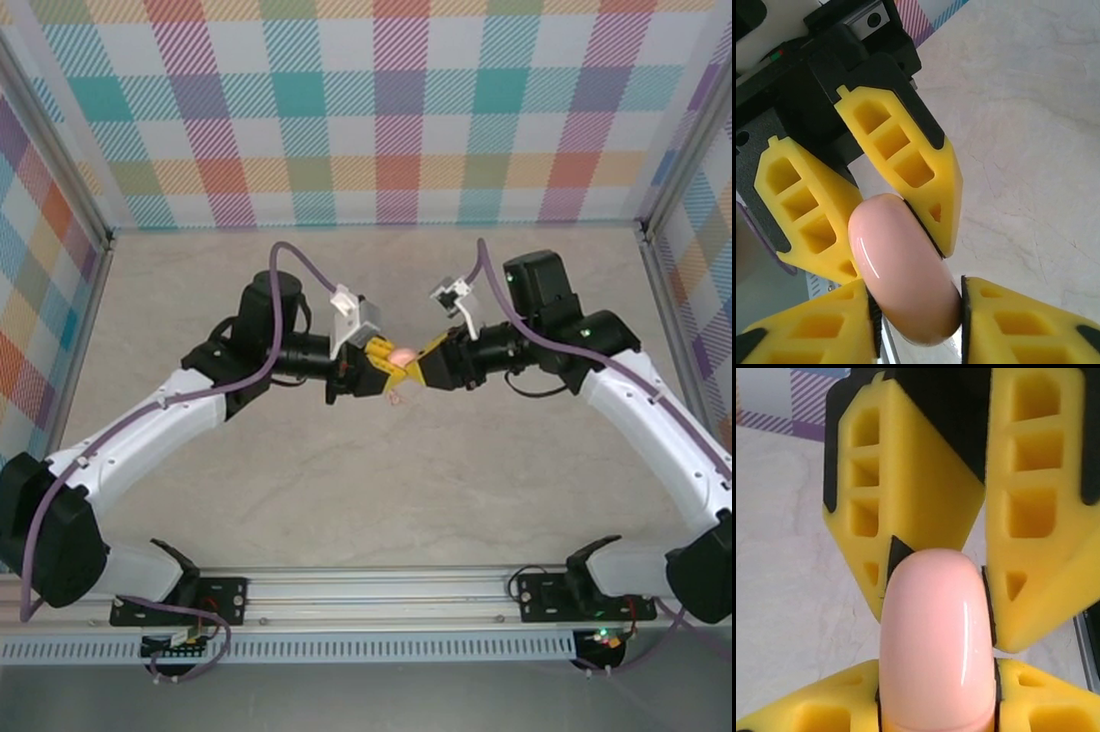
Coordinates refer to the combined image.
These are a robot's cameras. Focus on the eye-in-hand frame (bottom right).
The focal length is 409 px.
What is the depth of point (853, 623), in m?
0.410
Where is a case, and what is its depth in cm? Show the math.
Position in the image: (934, 635)
Edges: (879, 664), (994, 664)
Size in pixels = 994 - 879 = 115 px
Physical size ≈ 1.9 cm
Depth = focal length * physical size / size in pixels = 409 * 1.9 / 115 = 6.8 cm
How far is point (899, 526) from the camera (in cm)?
10.1
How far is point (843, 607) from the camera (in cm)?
42.1
